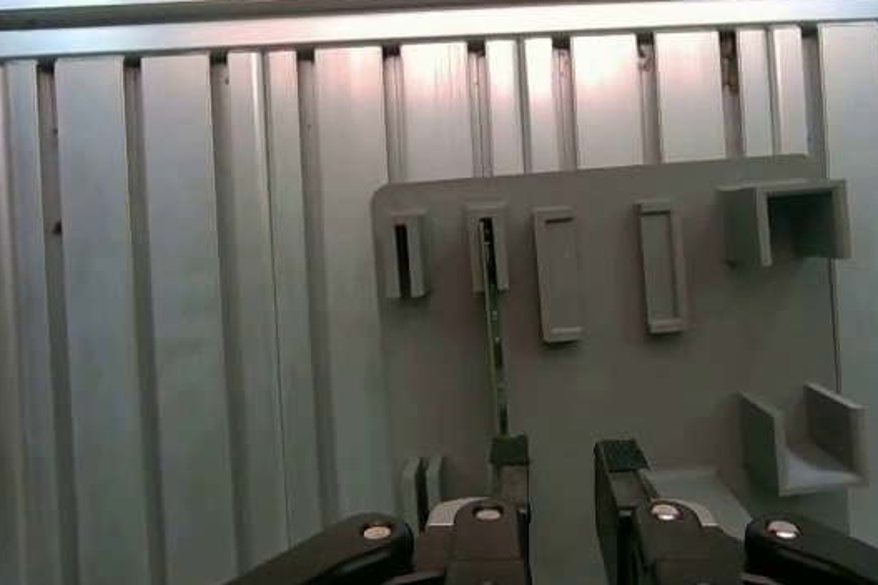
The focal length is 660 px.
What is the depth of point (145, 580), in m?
0.297
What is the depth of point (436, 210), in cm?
29.9
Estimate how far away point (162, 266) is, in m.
0.300
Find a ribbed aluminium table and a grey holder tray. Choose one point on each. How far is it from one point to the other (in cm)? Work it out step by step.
Ribbed aluminium table: at (192, 304), depth ≈ 30.0 cm
Grey holder tray: at (690, 388), depth ≈ 30.2 cm
Gap in the image plane ≈ 23.2 cm
Depth gap = 30.2 - 30.0 = 0.2 cm
Total distance = √(gap in the image plane² + depth gap²) = √(23.2² + 0.2²) = 23.2 cm
